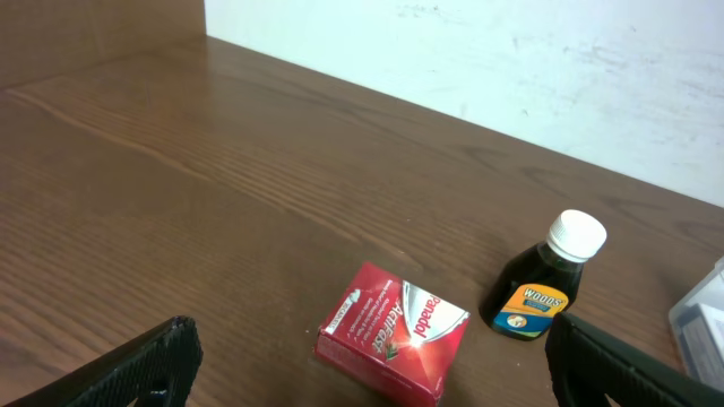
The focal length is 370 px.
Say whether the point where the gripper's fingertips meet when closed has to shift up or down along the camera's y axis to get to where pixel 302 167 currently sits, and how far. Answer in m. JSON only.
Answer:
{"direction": "up", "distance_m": 0.075}

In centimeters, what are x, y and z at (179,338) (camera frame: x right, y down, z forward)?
(-4.4, 3.2, 8.6)

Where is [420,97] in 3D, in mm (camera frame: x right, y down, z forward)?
(92, -178, 611)

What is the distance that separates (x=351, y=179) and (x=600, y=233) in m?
0.26

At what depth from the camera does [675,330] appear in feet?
1.08

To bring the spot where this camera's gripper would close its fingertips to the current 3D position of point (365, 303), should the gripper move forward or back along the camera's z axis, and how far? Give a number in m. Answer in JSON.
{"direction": "forward", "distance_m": 0.158}

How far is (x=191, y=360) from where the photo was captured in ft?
0.30

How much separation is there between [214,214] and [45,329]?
143 mm

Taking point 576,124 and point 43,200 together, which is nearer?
point 43,200

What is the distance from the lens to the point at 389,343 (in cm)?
23.5

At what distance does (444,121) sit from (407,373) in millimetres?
444

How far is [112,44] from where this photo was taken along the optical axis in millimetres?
534

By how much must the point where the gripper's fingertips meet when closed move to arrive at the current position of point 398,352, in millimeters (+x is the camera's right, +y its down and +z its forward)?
(22, 60, 137)

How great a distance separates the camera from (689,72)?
465 mm

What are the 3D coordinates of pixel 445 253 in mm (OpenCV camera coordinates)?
(77, 47, 354)

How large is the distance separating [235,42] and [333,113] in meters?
0.29

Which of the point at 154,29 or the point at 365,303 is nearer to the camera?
the point at 365,303

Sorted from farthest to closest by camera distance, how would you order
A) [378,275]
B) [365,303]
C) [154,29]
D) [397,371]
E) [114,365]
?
[154,29] → [378,275] → [365,303] → [397,371] → [114,365]

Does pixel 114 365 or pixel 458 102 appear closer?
pixel 114 365

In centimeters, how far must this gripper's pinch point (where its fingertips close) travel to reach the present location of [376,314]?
15.8

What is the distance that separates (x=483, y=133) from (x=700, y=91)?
0.894 ft

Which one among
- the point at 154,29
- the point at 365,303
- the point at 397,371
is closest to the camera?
the point at 397,371

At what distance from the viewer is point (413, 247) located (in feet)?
1.16

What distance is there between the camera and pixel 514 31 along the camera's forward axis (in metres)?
0.51

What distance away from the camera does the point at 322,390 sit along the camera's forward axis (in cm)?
23.6

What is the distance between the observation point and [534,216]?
16.87 inches

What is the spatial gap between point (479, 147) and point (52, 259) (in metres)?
0.50
